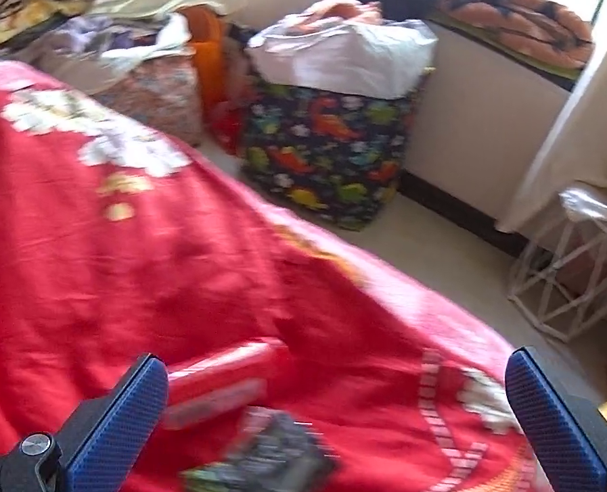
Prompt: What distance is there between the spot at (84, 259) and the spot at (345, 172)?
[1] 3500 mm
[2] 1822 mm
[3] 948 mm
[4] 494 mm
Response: 3

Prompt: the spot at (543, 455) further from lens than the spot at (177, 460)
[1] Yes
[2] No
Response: 2

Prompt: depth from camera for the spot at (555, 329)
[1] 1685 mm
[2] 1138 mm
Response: 2

